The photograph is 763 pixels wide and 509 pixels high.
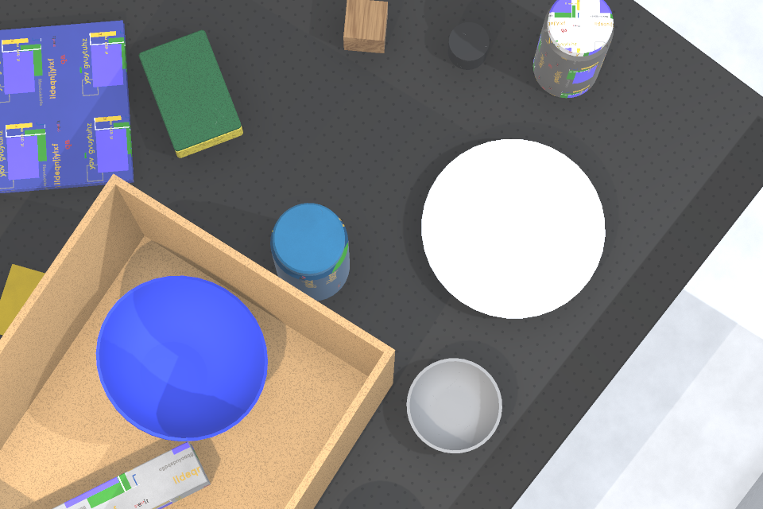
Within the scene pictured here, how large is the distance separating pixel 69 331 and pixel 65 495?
0.162 metres

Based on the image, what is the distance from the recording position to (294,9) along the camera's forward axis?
1948mm

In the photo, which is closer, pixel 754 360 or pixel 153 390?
pixel 153 390

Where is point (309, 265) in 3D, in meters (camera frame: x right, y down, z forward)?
(-0.067, 0.010, 1.755)

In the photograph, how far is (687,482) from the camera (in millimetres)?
2639

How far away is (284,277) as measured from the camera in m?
1.813

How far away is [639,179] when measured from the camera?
191.3 cm

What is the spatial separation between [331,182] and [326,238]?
16.2cm

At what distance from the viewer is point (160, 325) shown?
1860 mm

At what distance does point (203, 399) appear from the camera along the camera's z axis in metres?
1.850

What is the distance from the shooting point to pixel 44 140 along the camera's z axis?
190.7cm

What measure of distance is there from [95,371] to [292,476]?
0.733ft

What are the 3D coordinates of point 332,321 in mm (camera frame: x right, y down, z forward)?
(-44, 60, 1666)

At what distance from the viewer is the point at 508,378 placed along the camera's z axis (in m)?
1.870

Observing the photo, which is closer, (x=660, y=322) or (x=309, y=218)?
(x=309, y=218)

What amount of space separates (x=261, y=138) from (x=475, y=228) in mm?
239
